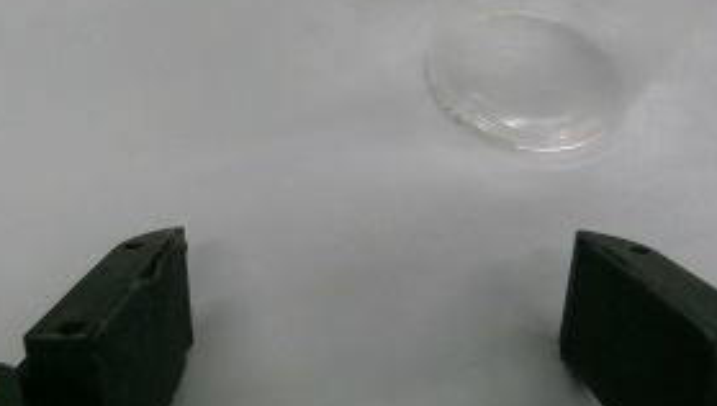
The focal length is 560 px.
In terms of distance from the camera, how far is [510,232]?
12.0 centimetres

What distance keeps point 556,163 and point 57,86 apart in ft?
0.40

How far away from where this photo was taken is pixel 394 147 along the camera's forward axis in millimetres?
131

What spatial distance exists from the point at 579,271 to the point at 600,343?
0.01 metres

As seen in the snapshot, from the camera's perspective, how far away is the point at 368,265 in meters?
0.11

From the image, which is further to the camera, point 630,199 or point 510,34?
point 510,34

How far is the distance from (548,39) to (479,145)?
0.137ft

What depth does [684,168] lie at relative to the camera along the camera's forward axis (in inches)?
5.16

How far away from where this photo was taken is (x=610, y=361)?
8.0cm

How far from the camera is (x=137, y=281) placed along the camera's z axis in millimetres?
71

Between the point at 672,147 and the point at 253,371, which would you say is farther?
the point at 672,147

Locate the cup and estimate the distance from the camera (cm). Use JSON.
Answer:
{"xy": [530, 73], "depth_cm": 14.5}

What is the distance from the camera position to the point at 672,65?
14.9 cm

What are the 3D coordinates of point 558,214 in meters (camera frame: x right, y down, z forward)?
(0.043, 0.003, 0.123)

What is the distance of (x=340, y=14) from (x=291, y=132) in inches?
1.70

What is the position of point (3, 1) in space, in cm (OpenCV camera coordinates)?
(-10.1, -5.7, 15.4)

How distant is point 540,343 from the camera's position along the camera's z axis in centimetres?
10.7
